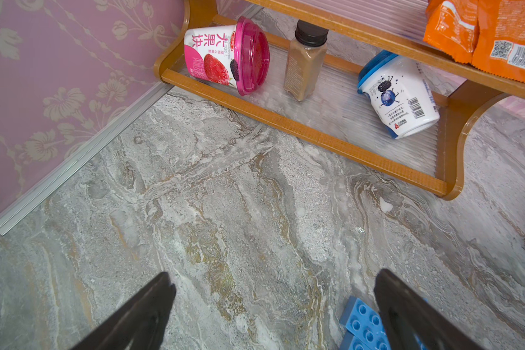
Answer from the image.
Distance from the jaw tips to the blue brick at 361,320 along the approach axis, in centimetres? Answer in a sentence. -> The forward offset of the blue brick at 361,320 from the gripper's fingertips along the tool axis is 7 cm.
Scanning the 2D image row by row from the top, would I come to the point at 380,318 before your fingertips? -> No.
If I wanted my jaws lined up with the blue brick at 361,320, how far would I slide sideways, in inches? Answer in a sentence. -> To be in line with the blue brick at 361,320, the fingertips should slide 4 in to the right.
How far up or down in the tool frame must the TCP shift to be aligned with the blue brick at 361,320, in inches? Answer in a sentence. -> The TCP, moving up or down in the gripper frame to center on the blue brick at 361,320, needs to go 6 in down.
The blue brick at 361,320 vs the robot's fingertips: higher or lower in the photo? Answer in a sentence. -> In the photo, the blue brick at 361,320 appears lower than the robot's fingertips.
